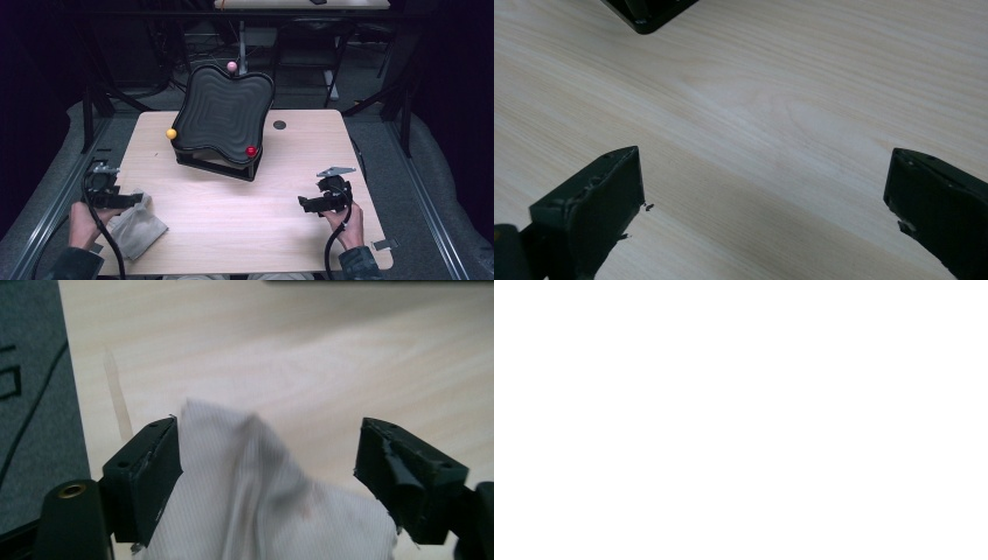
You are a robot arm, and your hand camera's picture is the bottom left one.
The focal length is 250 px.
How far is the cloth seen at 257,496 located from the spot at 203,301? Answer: 18.4 centimeters
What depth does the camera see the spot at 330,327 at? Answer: 23.8 centimeters
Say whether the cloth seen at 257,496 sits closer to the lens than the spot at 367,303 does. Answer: Yes
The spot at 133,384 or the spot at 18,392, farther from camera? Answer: The spot at 18,392
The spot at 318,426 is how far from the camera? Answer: 21.0 centimeters
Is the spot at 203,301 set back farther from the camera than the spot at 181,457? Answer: Yes
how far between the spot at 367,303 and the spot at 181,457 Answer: 22.8 centimeters
